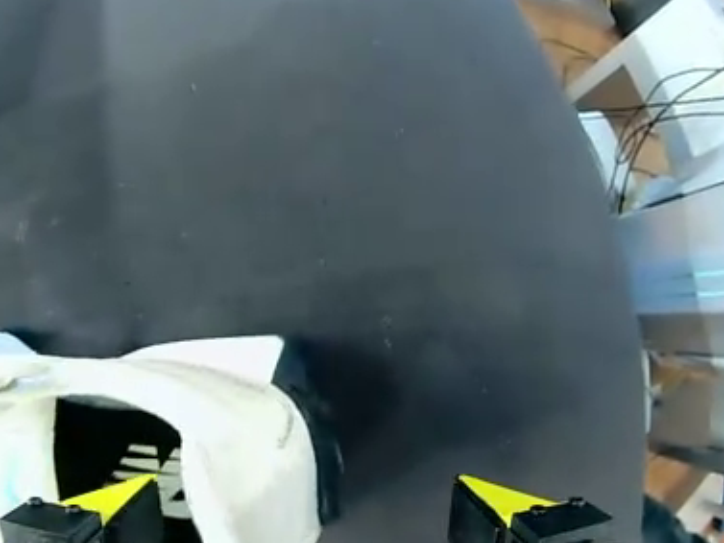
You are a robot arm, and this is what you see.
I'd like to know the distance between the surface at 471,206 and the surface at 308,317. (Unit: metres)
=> 0.107
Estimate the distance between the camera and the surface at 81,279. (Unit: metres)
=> 0.172
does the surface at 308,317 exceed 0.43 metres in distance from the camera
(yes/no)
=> No.
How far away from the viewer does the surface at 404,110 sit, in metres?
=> 0.219
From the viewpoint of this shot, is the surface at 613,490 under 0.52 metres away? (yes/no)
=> Yes.
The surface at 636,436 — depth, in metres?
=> 0.223
